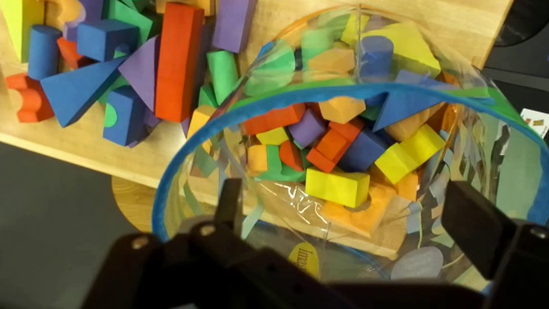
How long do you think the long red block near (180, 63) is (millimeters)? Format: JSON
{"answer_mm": 150}
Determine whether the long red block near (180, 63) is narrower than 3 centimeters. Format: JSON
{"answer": false}
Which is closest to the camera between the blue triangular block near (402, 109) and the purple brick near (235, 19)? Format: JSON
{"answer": "blue triangular block"}
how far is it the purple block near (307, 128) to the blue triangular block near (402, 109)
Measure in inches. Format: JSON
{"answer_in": 4.6}
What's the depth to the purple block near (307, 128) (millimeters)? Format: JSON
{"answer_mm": 465}
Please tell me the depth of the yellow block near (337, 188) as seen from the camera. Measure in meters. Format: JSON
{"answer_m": 0.478}
